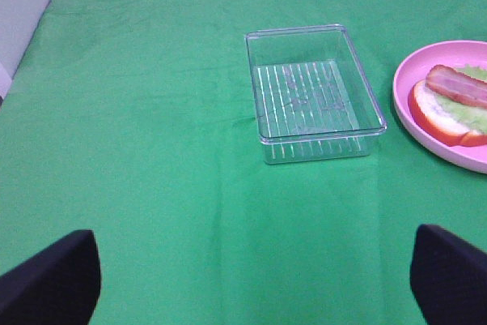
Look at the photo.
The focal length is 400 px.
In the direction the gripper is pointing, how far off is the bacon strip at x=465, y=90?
About 35.7 centimetres along the axis.
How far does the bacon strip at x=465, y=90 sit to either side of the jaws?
Maybe 25.0 centimetres right.
